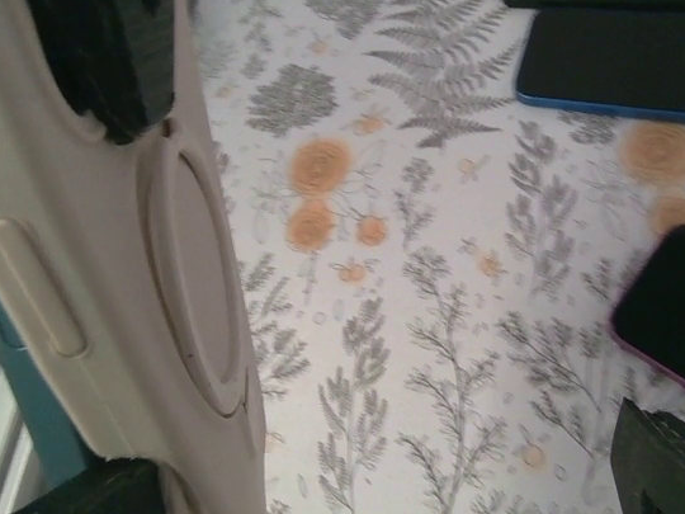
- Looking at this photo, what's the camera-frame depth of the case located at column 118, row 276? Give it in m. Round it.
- 0.07 m, roughly.
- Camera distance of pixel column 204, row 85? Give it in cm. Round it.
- It's 40 cm away.
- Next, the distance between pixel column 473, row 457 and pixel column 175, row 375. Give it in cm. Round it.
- ~20 cm
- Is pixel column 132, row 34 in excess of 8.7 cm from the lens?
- no
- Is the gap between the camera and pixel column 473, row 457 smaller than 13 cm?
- no
